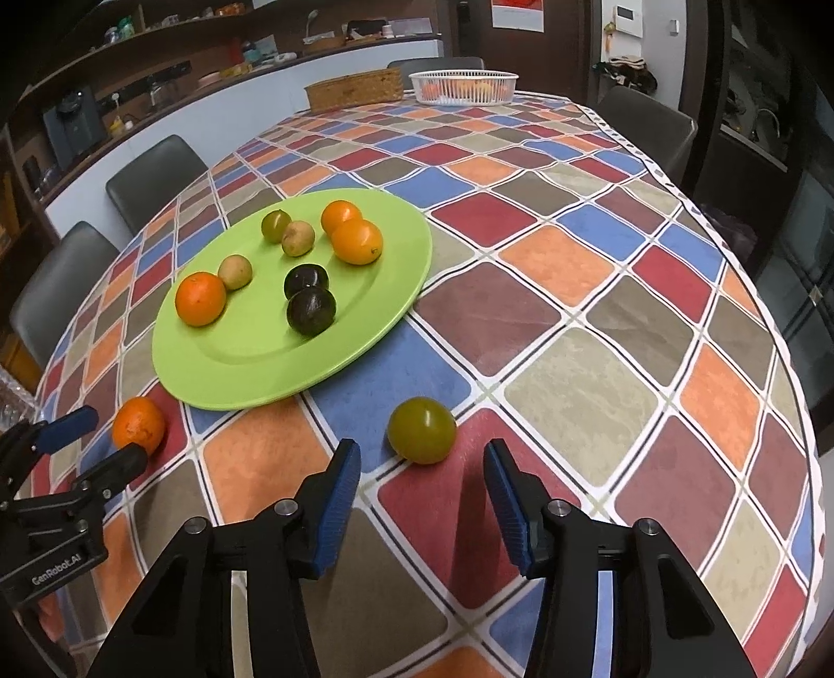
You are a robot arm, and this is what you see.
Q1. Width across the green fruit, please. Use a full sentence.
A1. To fit around the green fruit, the fingers should spread 29 millimetres.

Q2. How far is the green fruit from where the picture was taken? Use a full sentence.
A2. From the viewpoint of this photo, the green fruit is 124 millimetres away.

